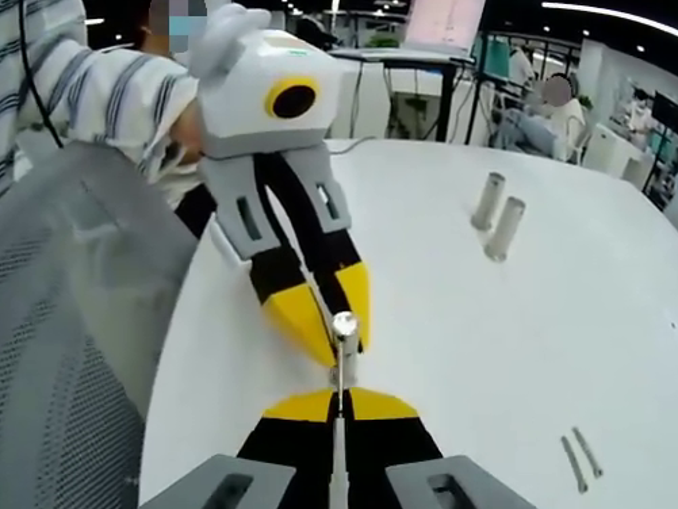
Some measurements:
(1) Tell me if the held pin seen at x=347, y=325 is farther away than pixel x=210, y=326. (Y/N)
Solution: N
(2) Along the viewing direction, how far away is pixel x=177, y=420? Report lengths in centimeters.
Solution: about 14.1cm
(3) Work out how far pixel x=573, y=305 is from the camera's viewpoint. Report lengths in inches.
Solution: about 8.4in
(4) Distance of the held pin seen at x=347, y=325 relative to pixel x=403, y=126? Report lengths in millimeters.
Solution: about 2464mm
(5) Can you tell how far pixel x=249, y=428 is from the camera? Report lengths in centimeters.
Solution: about 14.4cm
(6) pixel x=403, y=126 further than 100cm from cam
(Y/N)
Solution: Y
